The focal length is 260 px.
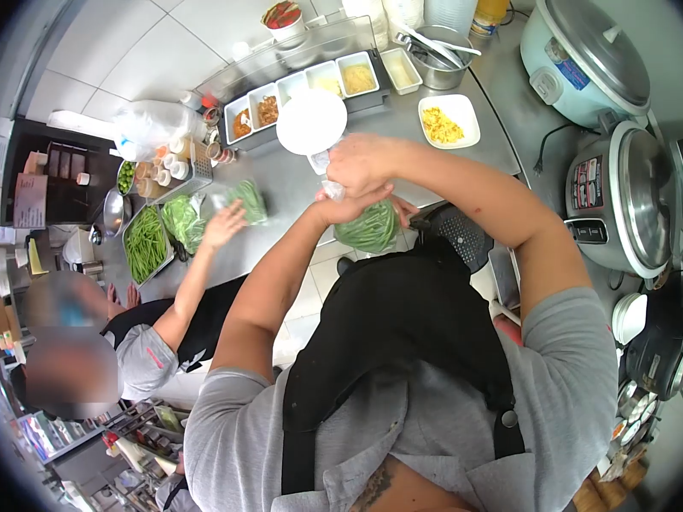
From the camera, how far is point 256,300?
1.335 feet

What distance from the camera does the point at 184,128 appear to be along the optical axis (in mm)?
636

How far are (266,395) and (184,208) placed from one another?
0.720m

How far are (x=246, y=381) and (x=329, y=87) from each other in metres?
0.707

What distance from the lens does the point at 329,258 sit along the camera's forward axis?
1587mm

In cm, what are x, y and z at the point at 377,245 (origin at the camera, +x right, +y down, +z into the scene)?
(6.1, -1.8, 43.7)

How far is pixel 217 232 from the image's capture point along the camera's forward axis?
0.651 metres

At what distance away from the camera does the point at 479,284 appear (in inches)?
50.87

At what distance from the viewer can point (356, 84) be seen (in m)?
0.594

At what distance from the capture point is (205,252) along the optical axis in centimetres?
65.0

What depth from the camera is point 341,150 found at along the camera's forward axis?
1.139ft

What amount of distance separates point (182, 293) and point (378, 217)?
0.567 meters

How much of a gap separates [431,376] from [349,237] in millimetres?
288

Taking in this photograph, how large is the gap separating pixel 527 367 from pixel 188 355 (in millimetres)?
967

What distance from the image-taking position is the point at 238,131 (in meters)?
0.662

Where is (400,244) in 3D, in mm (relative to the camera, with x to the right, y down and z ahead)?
(320, -64, 1407)

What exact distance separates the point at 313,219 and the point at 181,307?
0.478 m

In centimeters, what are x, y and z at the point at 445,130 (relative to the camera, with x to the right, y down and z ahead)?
(26.4, -32.0, 57.8)
